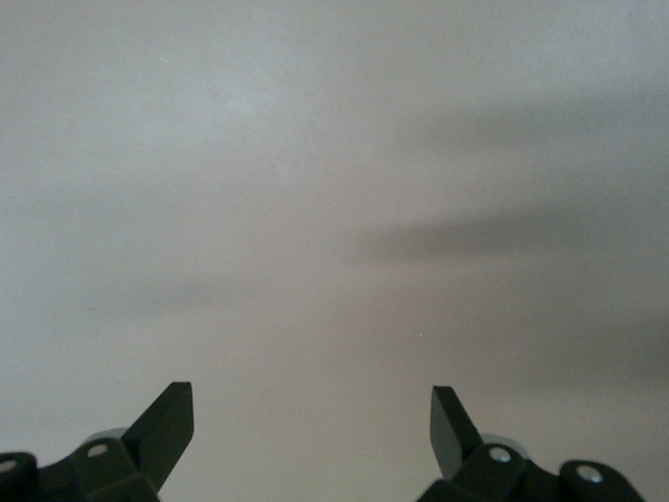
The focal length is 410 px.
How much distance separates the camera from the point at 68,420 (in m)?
0.481

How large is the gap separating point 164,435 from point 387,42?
31.3 cm

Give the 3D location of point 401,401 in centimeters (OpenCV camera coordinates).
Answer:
(6.8, 15.5, 43.0)

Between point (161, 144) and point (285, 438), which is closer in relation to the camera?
point (161, 144)

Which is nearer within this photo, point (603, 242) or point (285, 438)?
point (603, 242)

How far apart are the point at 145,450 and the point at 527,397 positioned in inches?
15.78

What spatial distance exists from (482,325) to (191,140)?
1.056ft

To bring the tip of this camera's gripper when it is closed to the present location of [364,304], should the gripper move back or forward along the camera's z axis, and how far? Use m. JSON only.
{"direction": "forward", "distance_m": 0.233}

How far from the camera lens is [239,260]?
0.394m

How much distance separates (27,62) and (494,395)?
539mm

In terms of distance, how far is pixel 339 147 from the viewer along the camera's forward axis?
35.1 cm

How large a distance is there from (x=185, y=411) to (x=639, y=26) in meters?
0.394

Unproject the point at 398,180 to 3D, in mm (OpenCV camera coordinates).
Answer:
(53, -66, 355)

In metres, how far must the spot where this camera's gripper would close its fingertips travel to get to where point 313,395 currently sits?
0.288

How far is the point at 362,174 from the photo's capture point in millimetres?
357

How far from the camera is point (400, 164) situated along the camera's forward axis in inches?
13.82

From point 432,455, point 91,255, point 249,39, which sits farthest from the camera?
point 432,455

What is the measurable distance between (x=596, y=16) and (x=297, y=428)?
18.47 inches

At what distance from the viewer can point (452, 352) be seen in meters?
0.406

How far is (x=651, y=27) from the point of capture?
0.989 ft

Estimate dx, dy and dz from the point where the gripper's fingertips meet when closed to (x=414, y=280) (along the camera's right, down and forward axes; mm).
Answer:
(83, -38, 220)

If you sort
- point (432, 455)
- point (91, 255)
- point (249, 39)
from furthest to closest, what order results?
point (432, 455)
point (91, 255)
point (249, 39)

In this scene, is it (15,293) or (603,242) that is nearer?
(603,242)

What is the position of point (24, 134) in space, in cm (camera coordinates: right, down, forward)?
(-29.0, -11.2, 37.2)

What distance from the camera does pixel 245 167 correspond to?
14.32 inches

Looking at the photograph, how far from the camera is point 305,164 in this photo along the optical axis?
14.10 inches

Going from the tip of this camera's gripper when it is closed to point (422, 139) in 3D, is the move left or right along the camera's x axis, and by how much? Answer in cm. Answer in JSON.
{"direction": "right", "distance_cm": 8.2}
